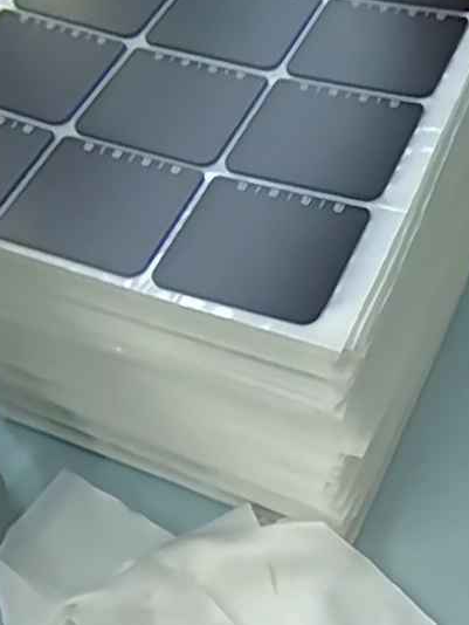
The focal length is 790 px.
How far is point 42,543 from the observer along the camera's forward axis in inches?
13.89

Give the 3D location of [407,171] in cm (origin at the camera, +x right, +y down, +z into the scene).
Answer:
(5.7, -4.5, 26.7)

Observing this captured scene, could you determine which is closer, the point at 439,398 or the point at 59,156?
the point at 59,156

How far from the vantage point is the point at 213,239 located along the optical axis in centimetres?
26.2

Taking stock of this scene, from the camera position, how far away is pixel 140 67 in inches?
12.58

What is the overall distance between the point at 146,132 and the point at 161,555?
165 millimetres

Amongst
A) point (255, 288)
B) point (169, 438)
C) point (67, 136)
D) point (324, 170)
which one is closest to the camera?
point (255, 288)

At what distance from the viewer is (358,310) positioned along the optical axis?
235mm

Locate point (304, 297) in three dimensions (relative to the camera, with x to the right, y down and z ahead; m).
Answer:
(0.021, -0.004, 0.240)

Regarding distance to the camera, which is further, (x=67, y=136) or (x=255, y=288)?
(x=67, y=136)

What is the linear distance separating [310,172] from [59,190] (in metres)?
0.085

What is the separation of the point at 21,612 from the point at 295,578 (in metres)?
0.117

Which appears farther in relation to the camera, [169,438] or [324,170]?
[169,438]

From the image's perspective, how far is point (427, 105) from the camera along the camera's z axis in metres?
0.287

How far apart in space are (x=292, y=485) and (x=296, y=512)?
2.2cm

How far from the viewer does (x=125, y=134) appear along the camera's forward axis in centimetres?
29.7

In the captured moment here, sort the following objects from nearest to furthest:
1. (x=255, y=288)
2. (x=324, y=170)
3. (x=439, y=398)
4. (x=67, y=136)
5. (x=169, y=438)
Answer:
1. (x=255, y=288)
2. (x=324, y=170)
3. (x=67, y=136)
4. (x=169, y=438)
5. (x=439, y=398)

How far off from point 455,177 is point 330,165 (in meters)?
0.212

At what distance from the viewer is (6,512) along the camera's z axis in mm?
369

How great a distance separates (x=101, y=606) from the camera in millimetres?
305

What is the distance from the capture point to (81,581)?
1.105ft

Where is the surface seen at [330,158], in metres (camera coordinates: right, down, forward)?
(0.032, -0.050, 0.275)

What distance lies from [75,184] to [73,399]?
10.8cm
